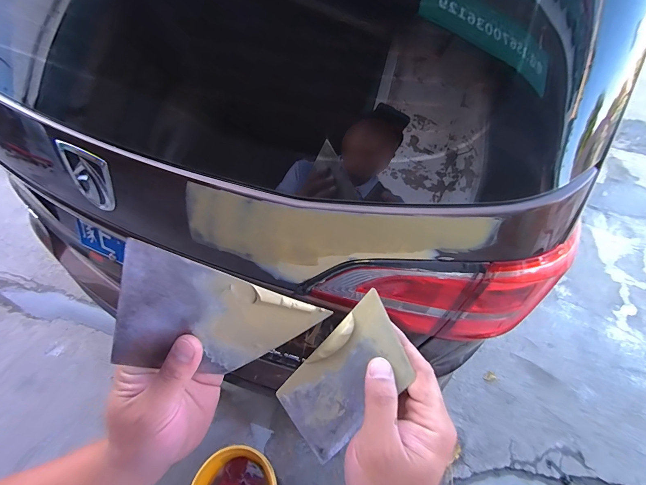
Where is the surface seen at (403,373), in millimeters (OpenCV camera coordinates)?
(63, 103, 252)

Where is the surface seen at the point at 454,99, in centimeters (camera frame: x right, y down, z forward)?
(41.9, -45.5, 104.4)

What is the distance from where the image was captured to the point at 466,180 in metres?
0.818

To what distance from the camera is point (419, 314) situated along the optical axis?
55.8 centimetres

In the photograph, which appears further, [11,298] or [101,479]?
[11,298]

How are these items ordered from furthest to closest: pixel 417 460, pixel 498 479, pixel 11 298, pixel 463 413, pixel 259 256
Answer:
1. pixel 11 298
2. pixel 463 413
3. pixel 498 479
4. pixel 259 256
5. pixel 417 460

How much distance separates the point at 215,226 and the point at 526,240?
498 mm

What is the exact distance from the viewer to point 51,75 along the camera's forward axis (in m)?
0.909

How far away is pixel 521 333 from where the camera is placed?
5.772ft

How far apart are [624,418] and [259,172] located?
197.5 cm

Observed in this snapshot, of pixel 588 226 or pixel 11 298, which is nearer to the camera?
pixel 11 298

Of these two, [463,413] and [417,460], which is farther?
[463,413]

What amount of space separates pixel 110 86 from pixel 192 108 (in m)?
0.275

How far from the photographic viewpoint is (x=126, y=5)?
918 mm

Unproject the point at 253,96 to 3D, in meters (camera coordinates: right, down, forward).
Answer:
(-0.276, -0.582, 1.301)

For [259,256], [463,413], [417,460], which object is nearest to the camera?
[417,460]

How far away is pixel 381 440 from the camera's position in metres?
0.220

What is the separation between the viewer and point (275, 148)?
4.774 ft

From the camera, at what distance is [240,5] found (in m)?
1.060

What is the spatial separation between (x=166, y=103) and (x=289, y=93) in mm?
469

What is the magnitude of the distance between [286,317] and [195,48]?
115.7cm

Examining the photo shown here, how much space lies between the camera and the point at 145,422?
0.228 metres

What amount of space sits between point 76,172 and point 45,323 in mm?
1387
